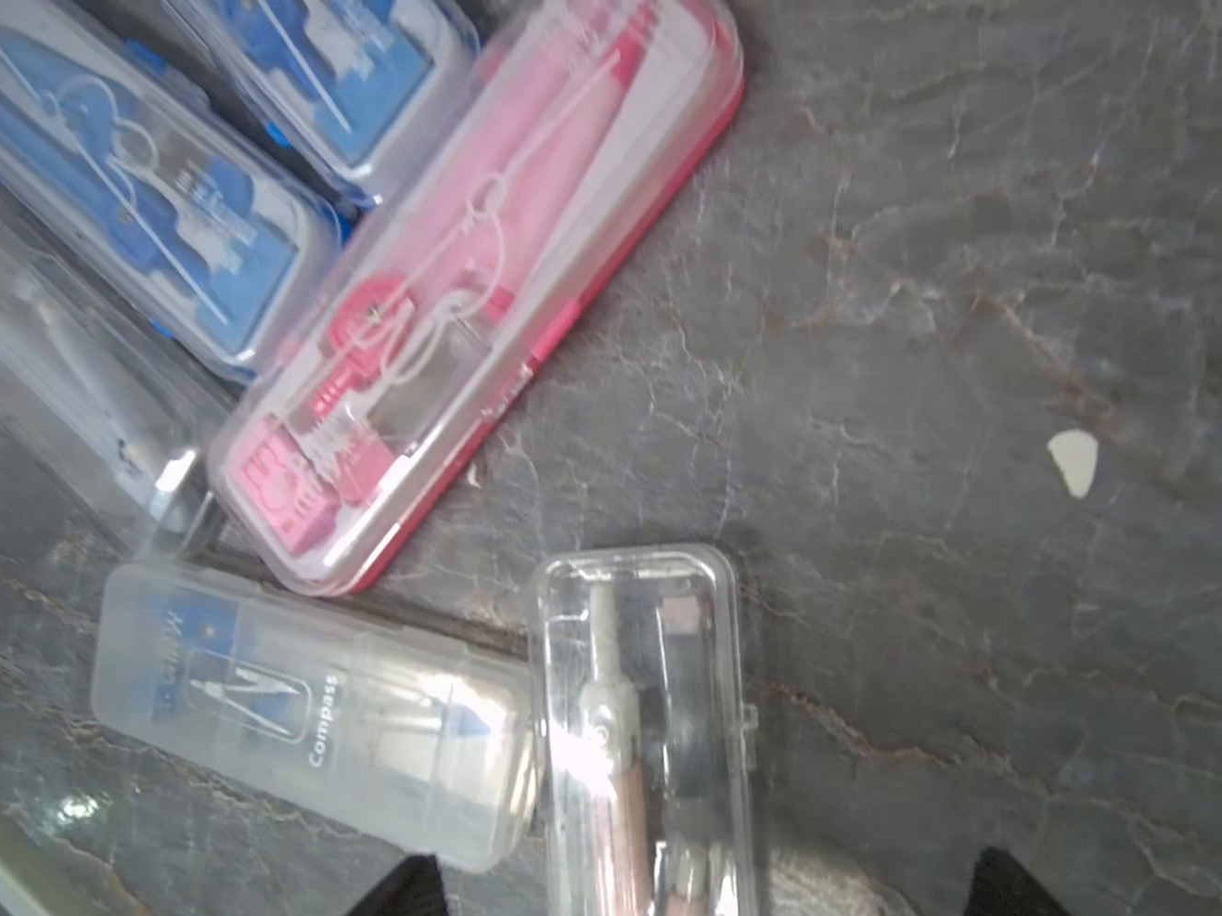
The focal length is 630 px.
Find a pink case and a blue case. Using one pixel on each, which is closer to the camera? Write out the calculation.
Pink case: at (460, 288), depth ~ 14.5 cm
Blue case: at (212, 241), depth ~ 16.5 cm
Compare the depths: 14.5 < 16.5
Closer to the camera: pink case
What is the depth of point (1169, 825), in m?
0.119
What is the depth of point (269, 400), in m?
0.158
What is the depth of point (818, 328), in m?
0.137
